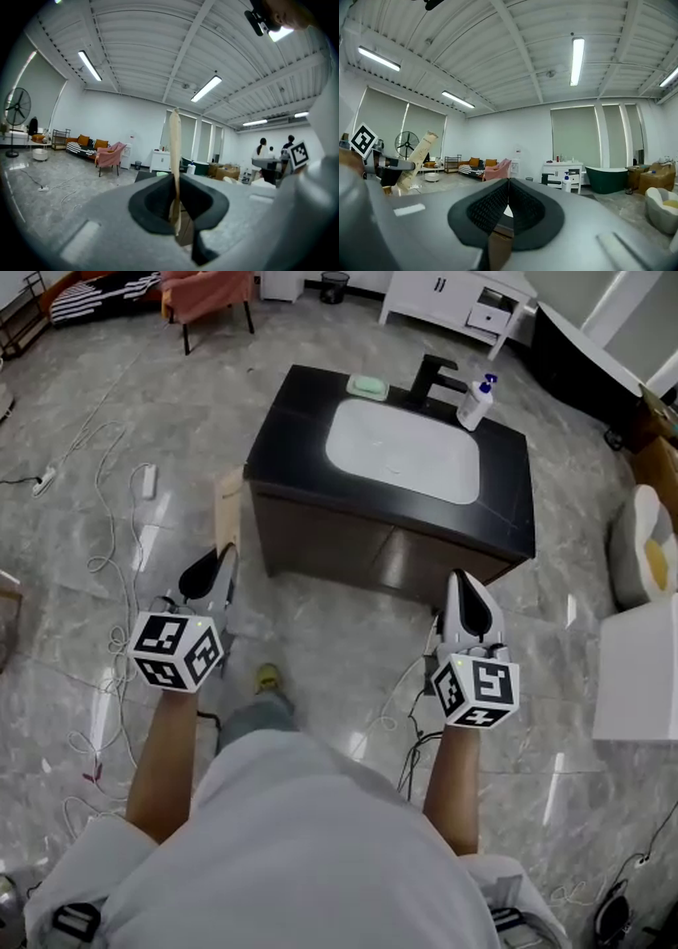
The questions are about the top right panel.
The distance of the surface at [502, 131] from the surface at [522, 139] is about 0.82m.
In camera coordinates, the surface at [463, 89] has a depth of 2.30m.
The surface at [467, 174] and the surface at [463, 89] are 2.84m apart.
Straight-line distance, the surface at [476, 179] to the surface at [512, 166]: 1.34m.
